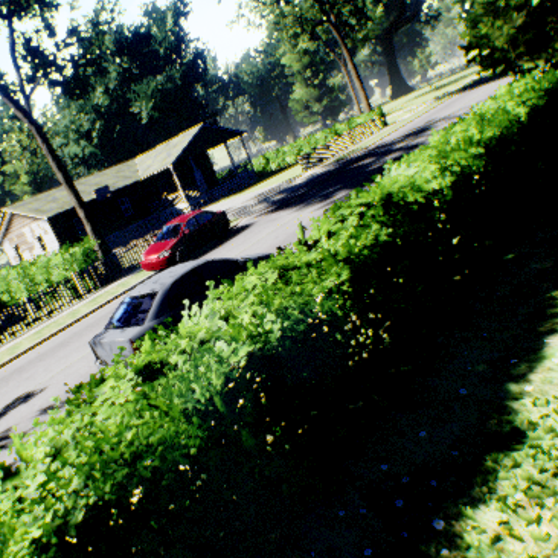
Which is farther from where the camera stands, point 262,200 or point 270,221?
point 262,200

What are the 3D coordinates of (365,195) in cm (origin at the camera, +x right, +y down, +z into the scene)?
(119, -124, 763)

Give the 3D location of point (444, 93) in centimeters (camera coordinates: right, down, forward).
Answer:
(1731, -2024, 5772)

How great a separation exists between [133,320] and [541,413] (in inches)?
254

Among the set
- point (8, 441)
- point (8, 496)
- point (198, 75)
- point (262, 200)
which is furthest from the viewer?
point (198, 75)

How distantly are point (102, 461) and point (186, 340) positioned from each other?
1411mm

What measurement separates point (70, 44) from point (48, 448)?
28.0m

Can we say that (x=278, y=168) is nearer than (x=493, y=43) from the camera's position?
No

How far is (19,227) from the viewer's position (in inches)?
1553

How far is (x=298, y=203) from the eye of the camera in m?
23.6

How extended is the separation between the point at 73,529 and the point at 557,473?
3771mm

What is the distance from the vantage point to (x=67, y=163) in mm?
62517

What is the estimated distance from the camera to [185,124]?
6137cm

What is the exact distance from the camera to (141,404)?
3.32 meters

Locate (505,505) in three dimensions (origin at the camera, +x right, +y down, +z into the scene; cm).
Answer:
(174, 181, 417)

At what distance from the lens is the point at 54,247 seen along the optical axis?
37547 millimetres

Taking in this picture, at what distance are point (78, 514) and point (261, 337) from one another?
2002 millimetres

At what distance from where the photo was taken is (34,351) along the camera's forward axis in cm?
1522

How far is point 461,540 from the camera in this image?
3.99 metres

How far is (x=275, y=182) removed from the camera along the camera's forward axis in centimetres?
3899

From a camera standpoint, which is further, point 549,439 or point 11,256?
point 11,256

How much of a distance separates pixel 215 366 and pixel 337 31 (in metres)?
48.4

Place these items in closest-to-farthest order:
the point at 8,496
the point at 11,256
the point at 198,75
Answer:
the point at 8,496
the point at 11,256
the point at 198,75
